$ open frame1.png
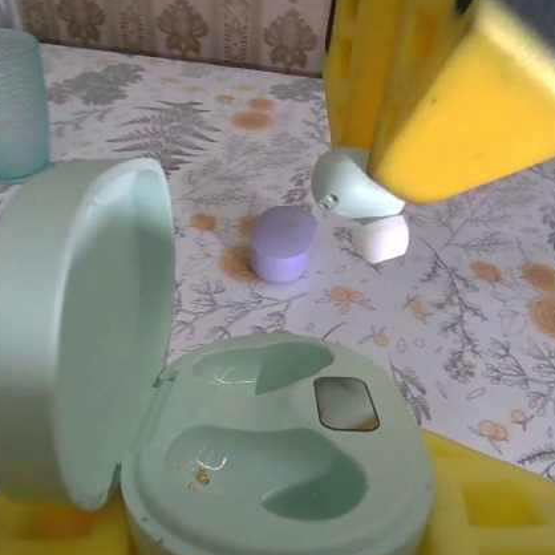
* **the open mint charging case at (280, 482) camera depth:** 6.7 cm
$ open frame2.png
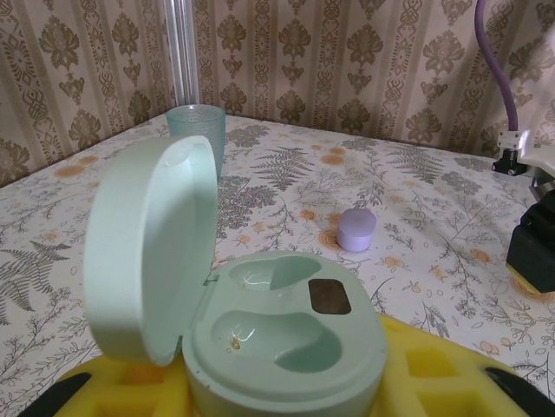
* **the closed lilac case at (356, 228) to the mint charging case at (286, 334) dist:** 31.1 cm
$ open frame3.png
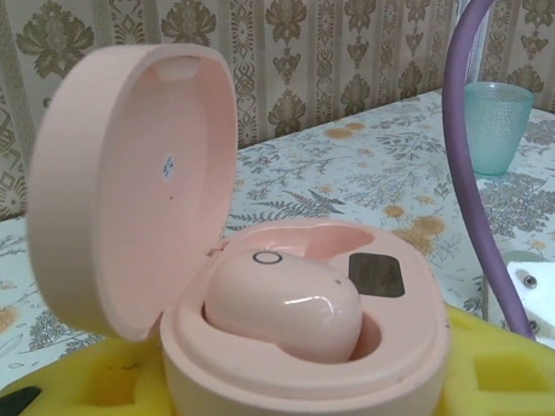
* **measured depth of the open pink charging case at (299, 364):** 5.1 cm
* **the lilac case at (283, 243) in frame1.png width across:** 3.9 cm
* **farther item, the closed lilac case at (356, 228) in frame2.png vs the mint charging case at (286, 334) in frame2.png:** the closed lilac case
